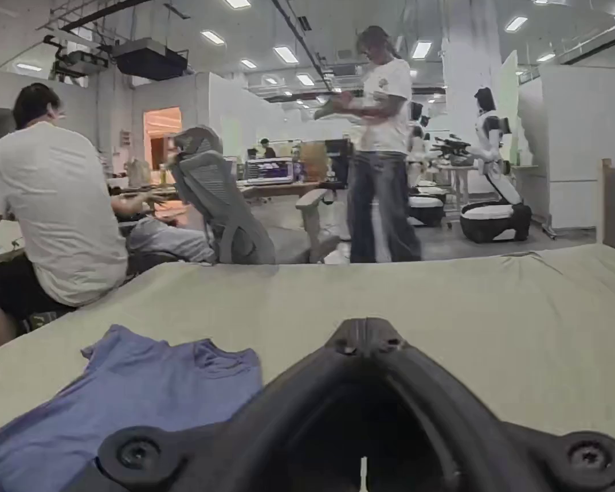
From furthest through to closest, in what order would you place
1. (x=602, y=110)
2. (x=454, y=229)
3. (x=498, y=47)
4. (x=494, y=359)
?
1. (x=498, y=47)
2. (x=454, y=229)
3. (x=602, y=110)
4. (x=494, y=359)

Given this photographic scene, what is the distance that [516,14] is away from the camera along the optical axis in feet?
15.877

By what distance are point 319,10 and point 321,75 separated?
5.753 feet

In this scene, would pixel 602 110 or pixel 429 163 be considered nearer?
pixel 602 110

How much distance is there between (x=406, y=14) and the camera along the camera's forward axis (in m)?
5.570

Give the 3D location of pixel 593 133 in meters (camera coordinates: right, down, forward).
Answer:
(2.836, -1.005, 2.248)

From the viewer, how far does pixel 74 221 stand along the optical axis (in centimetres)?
94.8

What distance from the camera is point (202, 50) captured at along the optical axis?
687.3 cm

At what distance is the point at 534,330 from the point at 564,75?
3.121m

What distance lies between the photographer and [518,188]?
3295mm

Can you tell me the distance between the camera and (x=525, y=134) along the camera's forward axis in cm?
305.6

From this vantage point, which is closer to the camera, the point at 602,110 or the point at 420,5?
the point at 602,110

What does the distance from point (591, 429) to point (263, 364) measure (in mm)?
626

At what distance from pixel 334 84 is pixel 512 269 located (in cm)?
810.0

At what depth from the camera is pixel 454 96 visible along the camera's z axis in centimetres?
519.9

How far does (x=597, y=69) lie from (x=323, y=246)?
331.2 cm

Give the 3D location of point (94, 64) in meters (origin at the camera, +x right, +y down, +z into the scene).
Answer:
(-4.954, -3.662, 5.587)

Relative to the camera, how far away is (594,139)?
2260mm

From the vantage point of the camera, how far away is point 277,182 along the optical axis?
7.160 feet

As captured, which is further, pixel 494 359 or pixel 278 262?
pixel 278 262

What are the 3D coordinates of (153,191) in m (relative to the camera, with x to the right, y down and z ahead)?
(-1.101, -0.339, 2.155)

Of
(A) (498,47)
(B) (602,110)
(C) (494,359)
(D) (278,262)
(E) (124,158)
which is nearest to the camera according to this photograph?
(C) (494,359)

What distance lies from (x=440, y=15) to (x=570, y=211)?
5.151 m
